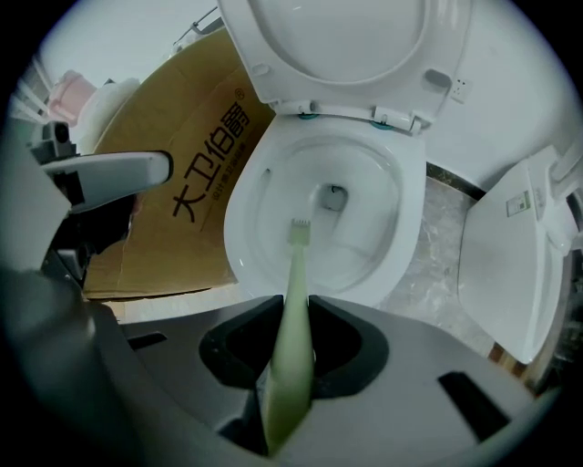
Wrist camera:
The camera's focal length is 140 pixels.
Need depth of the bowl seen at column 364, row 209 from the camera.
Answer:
0.335 metres
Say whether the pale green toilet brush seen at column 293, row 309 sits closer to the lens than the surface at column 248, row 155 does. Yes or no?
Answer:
Yes
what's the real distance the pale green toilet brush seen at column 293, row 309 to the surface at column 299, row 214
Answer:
0.320 metres
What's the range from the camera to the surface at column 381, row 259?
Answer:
0.191 metres
